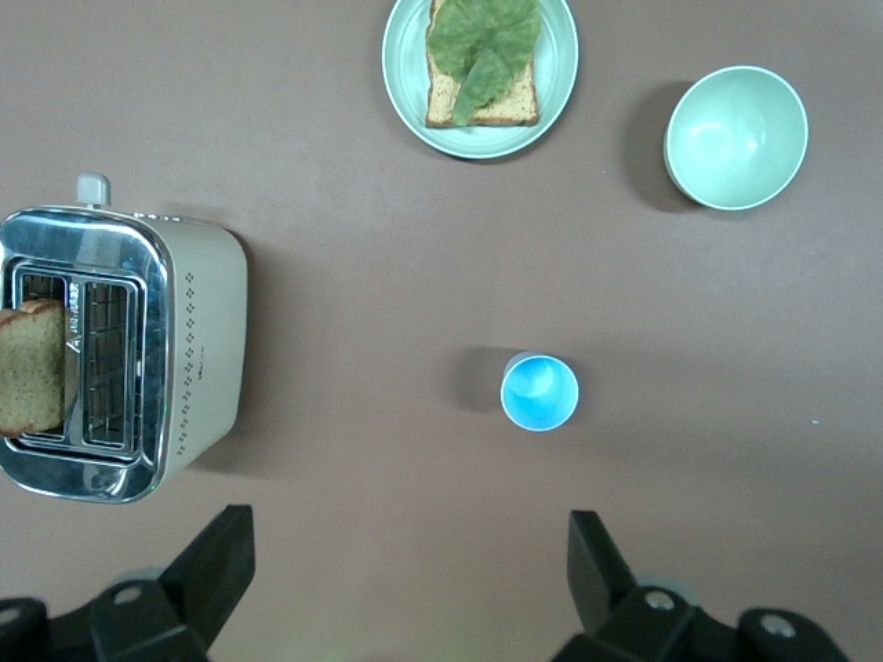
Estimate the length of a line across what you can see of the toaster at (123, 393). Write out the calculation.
Physical size: about 24.9 cm
Opposite edges: (123, 214), (123, 501)
Apparent size = 501 - 214 = 287 px
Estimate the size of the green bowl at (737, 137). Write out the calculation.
Physical size: about 13.2 cm
Opposite edges: (677, 108), (797, 168)
Apparent size = sqrt((797 - 677)^2 + (168 - 108)^2) = 134 px
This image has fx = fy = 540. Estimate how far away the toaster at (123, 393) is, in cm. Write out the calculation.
Distance from the camera = focal length * physical size / apparent size = 540 * 24.9 / 287 = 46.9 cm
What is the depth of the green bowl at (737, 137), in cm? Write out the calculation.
Distance from the camera = focal length * physical size / apparent size = 540 * 13.2 / 134 = 53.2 cm
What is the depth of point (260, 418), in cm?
63.3
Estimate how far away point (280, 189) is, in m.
0.591
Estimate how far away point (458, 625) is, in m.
0.668
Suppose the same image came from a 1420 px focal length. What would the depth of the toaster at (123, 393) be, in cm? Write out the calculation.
Distance from the camera = focal length * physical size / apparent size = 1420 * 24.9 / 287 = 123.2 cm
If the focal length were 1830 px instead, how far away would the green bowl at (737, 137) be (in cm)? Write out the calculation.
Distance from the camera = focal length * physical size / apparent size = 1830 * 13.2 / 134 = 180.3 cm
